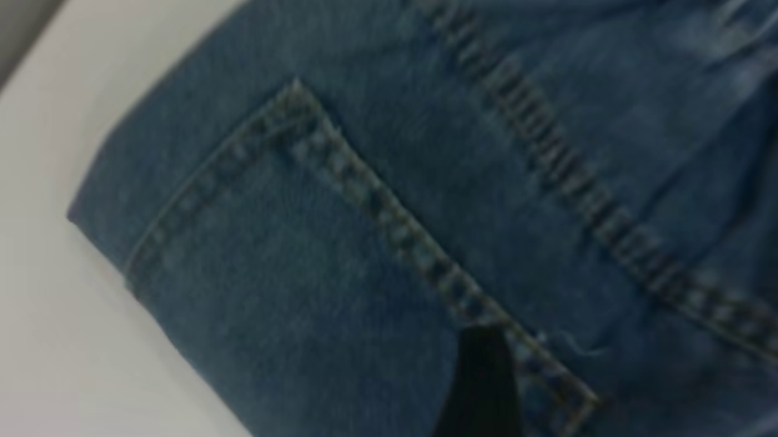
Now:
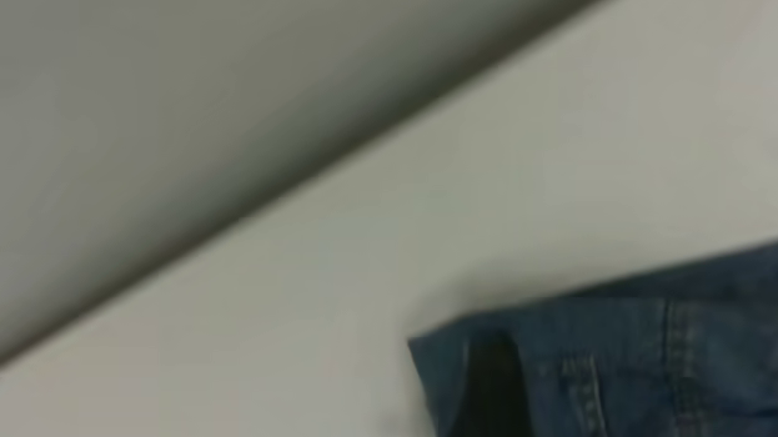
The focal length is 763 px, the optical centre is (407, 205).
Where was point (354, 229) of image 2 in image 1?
out of view
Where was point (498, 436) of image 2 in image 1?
on the gripper
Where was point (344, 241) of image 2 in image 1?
out of view
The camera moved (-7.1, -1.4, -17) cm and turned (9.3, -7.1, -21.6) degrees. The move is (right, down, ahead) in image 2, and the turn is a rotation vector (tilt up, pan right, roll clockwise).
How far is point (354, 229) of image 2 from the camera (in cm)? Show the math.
In image 1: out of view, so can't triangulate
Estimated depth ~ 41.1 cm
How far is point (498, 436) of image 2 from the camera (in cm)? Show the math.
In image 1: it moves with the camera, so can't triangulate
Estimated depth ~ 9.2 cm
